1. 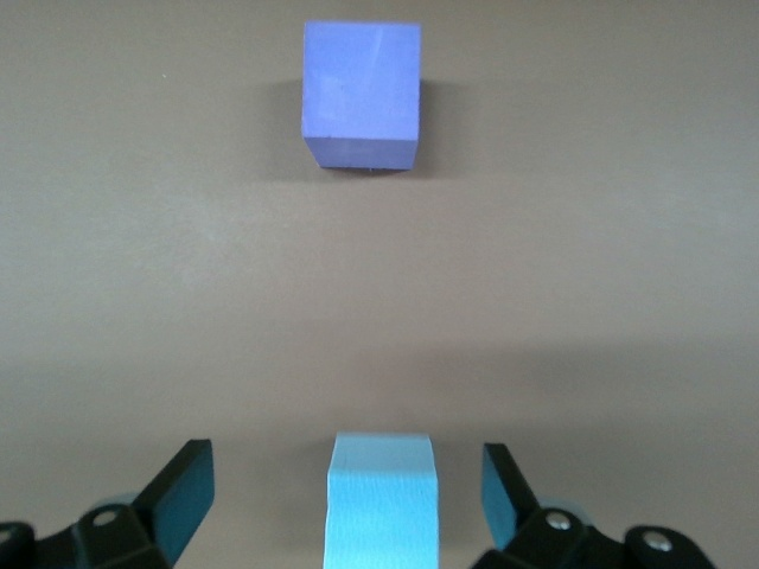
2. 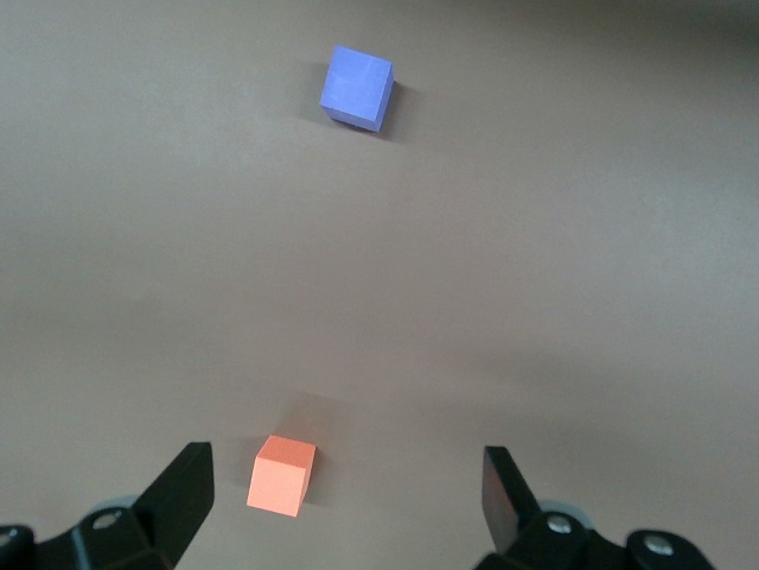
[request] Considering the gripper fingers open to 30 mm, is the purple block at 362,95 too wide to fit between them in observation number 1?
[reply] Yes
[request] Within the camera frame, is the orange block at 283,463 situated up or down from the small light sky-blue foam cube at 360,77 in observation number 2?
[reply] Down
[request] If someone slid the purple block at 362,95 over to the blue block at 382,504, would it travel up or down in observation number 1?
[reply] Down
